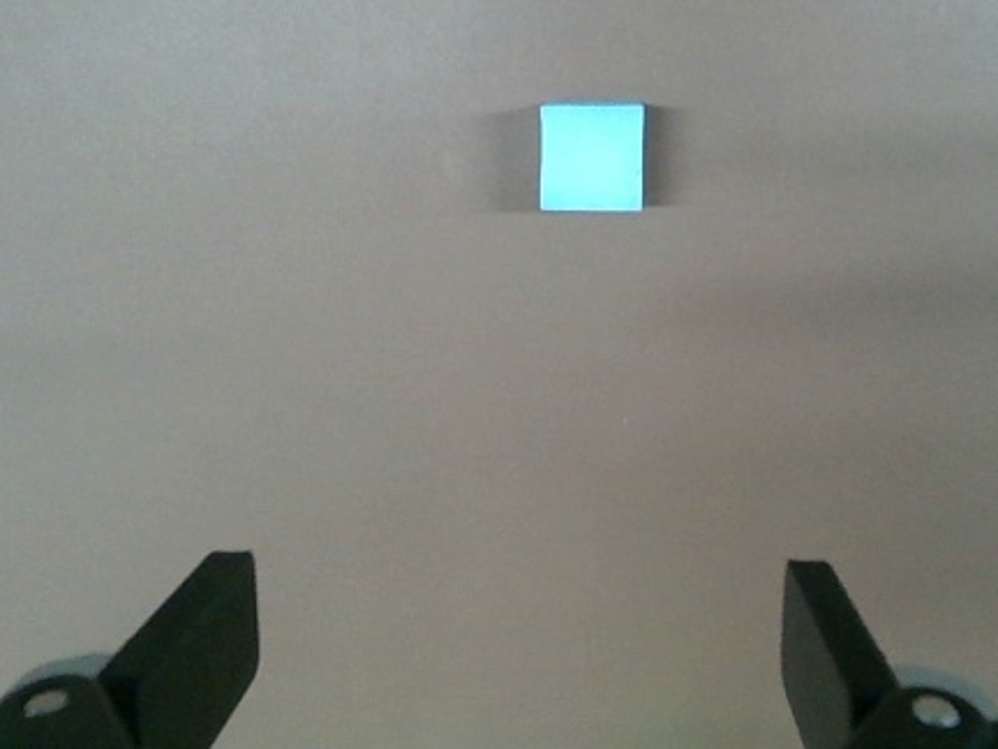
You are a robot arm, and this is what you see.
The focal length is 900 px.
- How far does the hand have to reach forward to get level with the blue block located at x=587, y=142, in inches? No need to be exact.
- About 15 inches.
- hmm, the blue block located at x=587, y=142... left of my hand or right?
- Right.
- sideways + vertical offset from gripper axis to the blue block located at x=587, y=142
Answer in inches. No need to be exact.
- Right: 1 inch; up: 4 inches.
